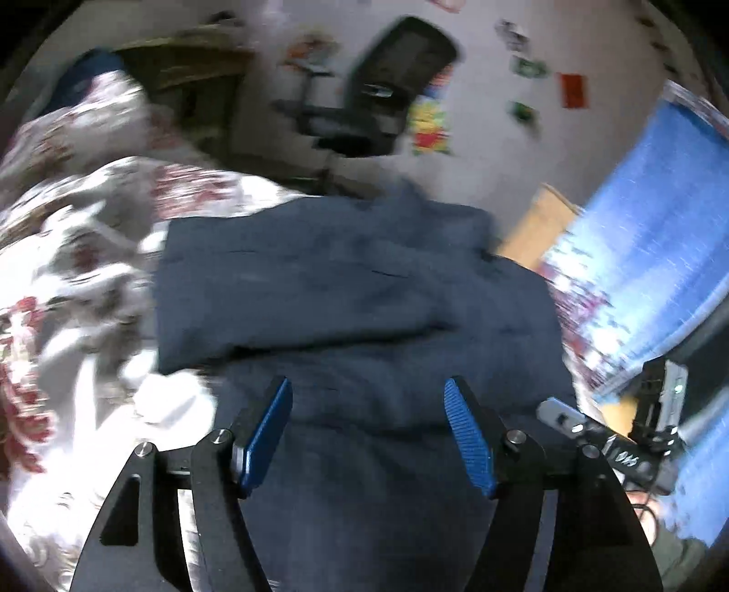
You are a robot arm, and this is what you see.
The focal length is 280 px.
<question>Quick one: depth of the large dark navy garment at (x=356, y=291)?</question>
<answer>Its depth is about 29.3cm.</answer>
<question>dist pixel (x=252, y=530) to the large dark navy garment at (x=356, y=291)?</question>
<answer>24.0cm or so.</answer>
<question>Depth check: is pixel (x=267, y=80) in front of pixel (x=419, y=261) from the camera's point of view?</question>
<answer>No.</answer>
<question>Checking: how far is pixel (x=377, y=312) from my camera right now?</question>
<answer>Somewhere near 28.7cm.</answer>
<question>hey which is further back, pixel (x=252, y=530) or pixel (x=585, y=187)</question>
<answer>Pixel (x=585, y=187) is the more distant one.</answer>
<question>Depth comparison between pixel (x=505, y=132) and pixel (x=291, y=285): which is farther?</question>
<answer>Probably pixel (x=505, y=132).</answer>
<question>Estimate the true distance between pixel (x=377, y=312) and pixel (x=291, y=285).</question>
<answer>About 9.2cm, straight-line.</answer>
